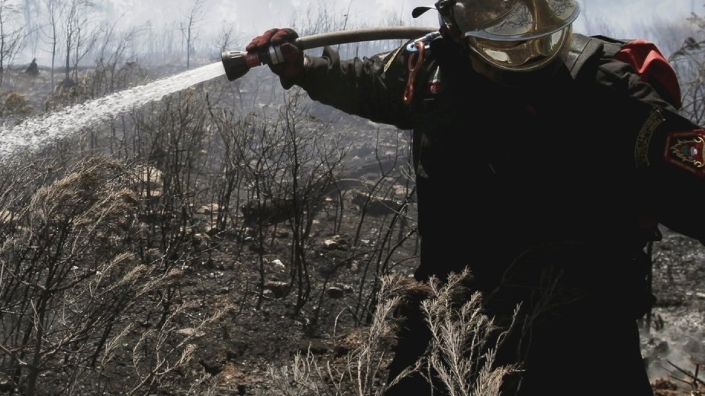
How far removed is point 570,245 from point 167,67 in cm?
4936

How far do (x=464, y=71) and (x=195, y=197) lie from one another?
4.69 m

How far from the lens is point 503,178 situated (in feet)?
6.57

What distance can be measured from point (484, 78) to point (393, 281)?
74cm

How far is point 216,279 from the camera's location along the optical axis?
523 centimetres

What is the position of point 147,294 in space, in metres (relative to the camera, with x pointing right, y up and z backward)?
(-1.03, -0.49, -3.36)

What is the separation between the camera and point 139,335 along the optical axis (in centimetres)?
395

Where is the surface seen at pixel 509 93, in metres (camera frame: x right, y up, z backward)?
(0.48, 0.32, -2.03)

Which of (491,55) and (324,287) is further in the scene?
(324,287)

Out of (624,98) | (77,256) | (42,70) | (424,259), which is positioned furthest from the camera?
(42,70)

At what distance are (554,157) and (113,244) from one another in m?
2.46

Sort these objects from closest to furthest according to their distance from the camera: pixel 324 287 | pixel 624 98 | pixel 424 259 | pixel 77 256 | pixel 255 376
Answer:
pixel 624 98 < pixel 424 259 < pixel 77 256 < pixel 255 376 < pixel 324 287

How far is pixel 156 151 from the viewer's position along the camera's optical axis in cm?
667

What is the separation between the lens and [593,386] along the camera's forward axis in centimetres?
197

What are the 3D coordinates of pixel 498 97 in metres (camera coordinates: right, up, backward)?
(0.45, 0.31, -2.06)

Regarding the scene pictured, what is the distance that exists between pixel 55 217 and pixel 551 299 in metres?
1.79

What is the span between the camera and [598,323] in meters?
2.01

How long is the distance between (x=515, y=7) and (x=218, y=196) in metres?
5.00

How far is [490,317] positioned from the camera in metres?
2.16

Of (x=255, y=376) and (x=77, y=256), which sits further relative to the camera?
(x=255, y=376)

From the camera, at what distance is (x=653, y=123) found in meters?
1.75

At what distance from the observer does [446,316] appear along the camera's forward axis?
1.62 m

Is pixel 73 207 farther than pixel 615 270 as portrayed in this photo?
Yes
